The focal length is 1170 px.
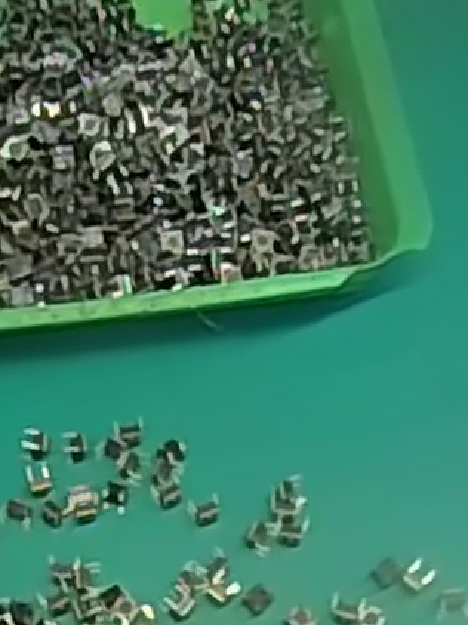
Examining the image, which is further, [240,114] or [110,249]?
[240,114]

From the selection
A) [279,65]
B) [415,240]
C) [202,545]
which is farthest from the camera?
[279,65]

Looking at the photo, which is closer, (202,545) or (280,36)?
(202,545)

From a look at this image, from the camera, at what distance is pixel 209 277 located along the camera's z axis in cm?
33.9

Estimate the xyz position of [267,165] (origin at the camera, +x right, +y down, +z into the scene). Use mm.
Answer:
(10, -44, 364)

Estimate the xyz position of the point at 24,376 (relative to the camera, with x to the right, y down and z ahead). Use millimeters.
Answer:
(-59, 18, 329)

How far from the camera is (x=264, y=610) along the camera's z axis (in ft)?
0.981

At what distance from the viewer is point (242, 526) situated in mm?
312

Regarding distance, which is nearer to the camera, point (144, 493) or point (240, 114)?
point (144, 493)

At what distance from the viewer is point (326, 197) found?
1.203 feet

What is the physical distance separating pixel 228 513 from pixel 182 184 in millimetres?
98

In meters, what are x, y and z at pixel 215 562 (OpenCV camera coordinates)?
(-0.005, 0.066, 0.305)

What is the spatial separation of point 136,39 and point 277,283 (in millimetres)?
104

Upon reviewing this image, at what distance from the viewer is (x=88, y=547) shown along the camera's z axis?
0.305 metres

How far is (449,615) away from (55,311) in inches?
5.27

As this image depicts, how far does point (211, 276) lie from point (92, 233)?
0.036 m

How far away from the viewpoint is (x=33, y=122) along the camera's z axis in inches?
13.93

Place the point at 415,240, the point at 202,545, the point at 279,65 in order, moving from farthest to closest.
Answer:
the point at 279,65, the point at 415,240, the point at 202,545

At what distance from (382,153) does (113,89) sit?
8.3 centimetres

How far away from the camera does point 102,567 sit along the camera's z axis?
0.989 ft

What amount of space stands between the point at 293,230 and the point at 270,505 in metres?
0.087

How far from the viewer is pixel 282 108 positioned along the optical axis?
0.379m

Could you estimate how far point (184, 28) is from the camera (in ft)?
1.293
